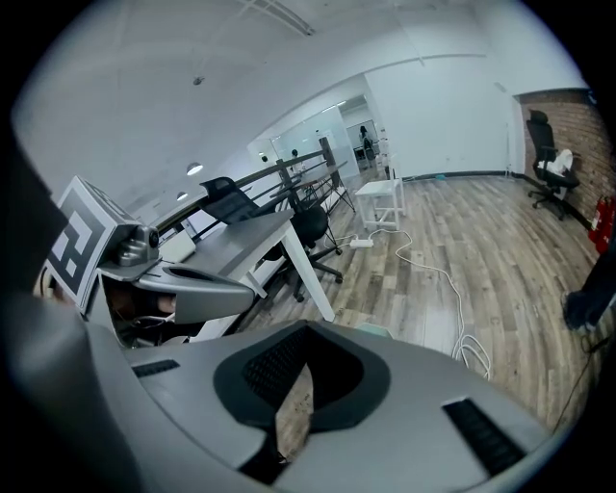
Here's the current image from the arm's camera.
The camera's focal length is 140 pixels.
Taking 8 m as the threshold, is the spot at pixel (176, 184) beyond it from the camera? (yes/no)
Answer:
no
